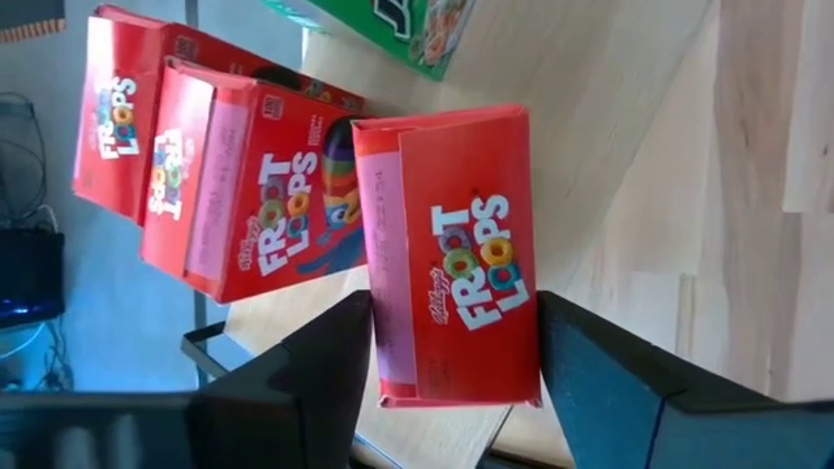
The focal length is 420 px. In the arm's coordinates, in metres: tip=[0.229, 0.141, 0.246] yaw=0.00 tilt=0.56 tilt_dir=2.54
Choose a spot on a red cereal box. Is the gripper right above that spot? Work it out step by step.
Red cereal box: pixel (455, 293)
Spot straight below the gripper: (459, 311)
Gap right in the picture ≈ 0.005 m
Gap up in the picture ≈ 0.007 m
Picture right, in the arm's axes = (cos(yaw), sin(yaw)) = (cos(0.00), sin(0.00)) = (1.000, 0.000)
Picture up, in the arm's axes = (-sin(yaw), cos(yaw)) = (0.000, 1.000)
Move = gap right * picture right + gap up * picture up = 0.005 * (1.000, 0.000) + 0.007 * (0.000, 1.000) = (0.005, 0.007) m
New position = tip + move = (0.229, 0.141) + (0.005, 0.007) = (0.234, 0.148) m
Distance to move = sqrt(0.005^2 + 0.007^2) = 0.009 m
Lined up (within 0.02 m)? 0.009 < 0.02, so yes
